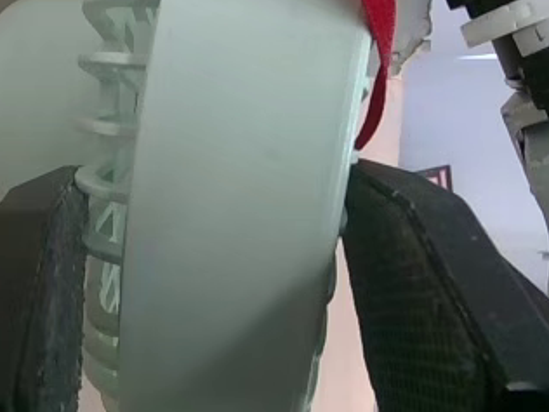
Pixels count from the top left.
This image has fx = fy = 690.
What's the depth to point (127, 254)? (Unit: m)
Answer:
0.083
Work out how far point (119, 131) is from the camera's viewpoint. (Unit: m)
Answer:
0.085
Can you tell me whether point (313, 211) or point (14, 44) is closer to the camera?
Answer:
point (313, 211)
